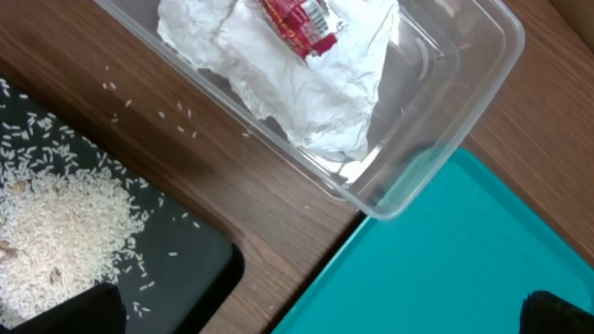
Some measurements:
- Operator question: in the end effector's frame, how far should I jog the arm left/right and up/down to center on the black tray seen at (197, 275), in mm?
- left: 115 millimetres, then down: 187 millimetres
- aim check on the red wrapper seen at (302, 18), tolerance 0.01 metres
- no
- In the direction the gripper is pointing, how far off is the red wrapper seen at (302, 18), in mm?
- 289 millimetres
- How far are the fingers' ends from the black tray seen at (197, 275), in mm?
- 310 millimetres
